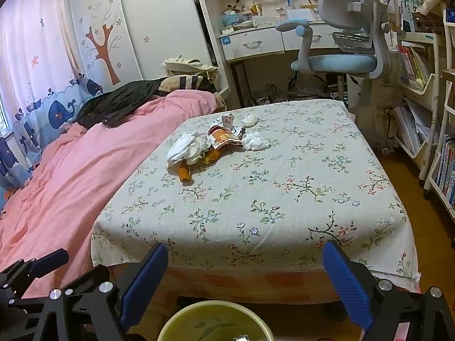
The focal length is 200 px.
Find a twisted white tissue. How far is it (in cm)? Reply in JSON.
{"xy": [253, 141], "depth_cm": 37.8}
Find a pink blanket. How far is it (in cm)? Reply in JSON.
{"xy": [84, 168], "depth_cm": 39.7}
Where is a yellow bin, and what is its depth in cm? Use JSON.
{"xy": [203, 324], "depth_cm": 36.9}
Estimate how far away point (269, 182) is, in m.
0.29
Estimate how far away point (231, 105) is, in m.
1.37
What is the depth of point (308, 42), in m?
0.61
